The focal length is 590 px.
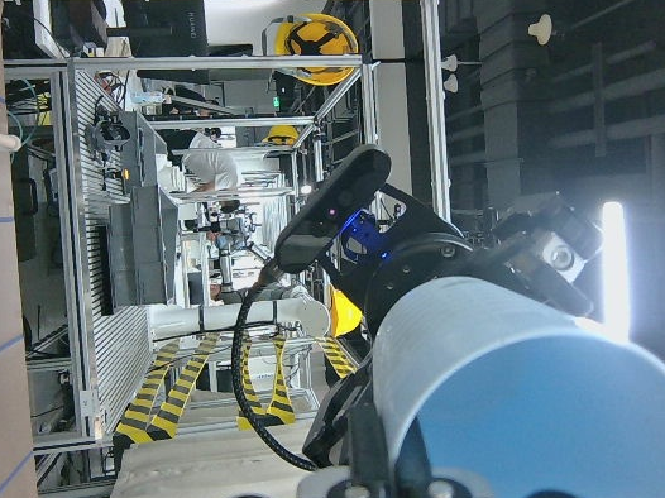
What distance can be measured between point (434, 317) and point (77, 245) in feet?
5.827

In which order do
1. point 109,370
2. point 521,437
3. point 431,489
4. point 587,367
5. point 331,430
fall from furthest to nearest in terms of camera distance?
point 109,370 > point 331,430 > point 521,437 > point 587,367 > point 431,489

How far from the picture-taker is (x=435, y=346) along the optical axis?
0.145m

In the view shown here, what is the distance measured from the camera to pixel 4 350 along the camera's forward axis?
111.7 cm

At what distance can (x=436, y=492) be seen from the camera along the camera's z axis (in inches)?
4.45

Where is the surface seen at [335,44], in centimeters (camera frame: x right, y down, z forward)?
(1.1, -71.0, 201.6)

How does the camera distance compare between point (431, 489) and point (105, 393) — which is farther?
point (105, 393)

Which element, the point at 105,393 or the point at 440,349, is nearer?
the point at 440,349

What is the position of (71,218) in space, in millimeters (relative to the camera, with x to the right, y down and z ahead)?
(-782, -93, 1760)

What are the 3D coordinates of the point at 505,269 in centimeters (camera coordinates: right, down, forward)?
(6.4, 0.8, 21.7)

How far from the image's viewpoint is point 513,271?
21.4 centimetres

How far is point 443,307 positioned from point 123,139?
7.005 feet

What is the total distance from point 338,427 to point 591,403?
0.334 feet

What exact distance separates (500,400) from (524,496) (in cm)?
3.5

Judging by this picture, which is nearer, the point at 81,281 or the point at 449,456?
the point at 449,456

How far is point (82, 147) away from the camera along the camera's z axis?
185.5 centimetres

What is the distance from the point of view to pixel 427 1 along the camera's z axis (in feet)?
4.384

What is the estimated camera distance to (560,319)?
136 mm

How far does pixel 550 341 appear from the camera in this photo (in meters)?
0.183

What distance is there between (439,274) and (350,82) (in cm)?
194.7

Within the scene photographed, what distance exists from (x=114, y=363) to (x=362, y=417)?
2.051 m

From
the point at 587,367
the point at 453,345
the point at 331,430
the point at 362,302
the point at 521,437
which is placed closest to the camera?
the point at 453,345

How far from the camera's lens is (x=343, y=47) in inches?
79.87
